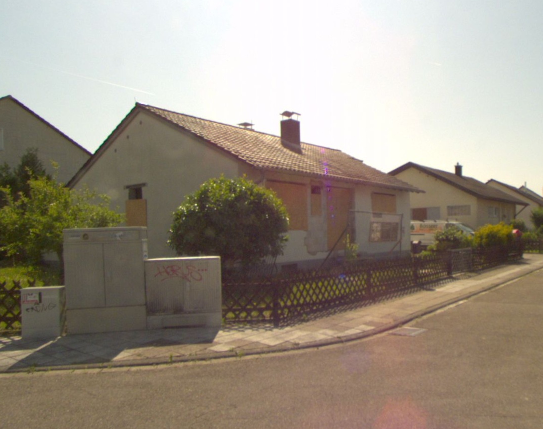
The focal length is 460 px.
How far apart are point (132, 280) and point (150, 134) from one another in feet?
34.1

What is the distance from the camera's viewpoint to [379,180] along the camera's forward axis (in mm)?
20208

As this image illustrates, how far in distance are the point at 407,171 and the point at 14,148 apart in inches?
1035

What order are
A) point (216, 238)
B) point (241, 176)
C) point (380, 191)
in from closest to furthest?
1. point (216, 238)
2. point (241, 176)
3. point (380, 191)

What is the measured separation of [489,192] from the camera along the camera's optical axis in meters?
33.6

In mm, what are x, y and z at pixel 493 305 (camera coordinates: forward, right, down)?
(9381, 4908, 1997)

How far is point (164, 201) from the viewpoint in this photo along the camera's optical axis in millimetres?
16156

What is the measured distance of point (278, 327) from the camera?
7.63 meters

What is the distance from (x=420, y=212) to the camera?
33.5 meters

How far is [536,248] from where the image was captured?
27.7 meters

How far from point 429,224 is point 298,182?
14678mm

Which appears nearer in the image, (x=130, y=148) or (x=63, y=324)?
(x=63, y=324)

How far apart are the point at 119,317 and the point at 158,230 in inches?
366

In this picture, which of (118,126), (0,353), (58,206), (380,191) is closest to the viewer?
(0,353)

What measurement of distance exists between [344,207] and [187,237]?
918 cm

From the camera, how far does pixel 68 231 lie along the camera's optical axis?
34.9ft

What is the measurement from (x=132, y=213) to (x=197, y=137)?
14.2 ft

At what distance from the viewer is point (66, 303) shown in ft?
23.6

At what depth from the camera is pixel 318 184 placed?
55.0 feet

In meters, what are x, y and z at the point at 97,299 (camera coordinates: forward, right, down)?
(7.24, -2.52, 1.28)

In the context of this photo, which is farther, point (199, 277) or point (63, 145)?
point (63, 145)

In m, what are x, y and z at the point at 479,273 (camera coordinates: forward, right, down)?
(15.53, 7.57, 2.10)
